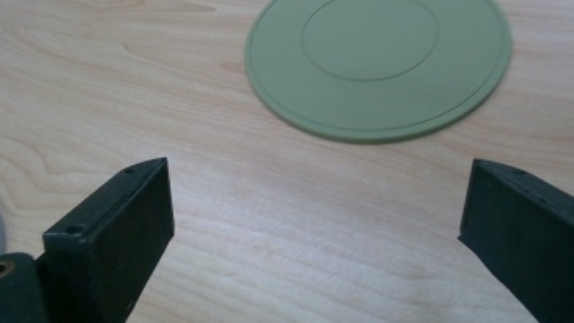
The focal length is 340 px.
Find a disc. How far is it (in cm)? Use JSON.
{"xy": [379, 46], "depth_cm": 20.8}
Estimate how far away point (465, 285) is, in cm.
13.8
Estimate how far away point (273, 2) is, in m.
0.250
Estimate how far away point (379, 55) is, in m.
0.204
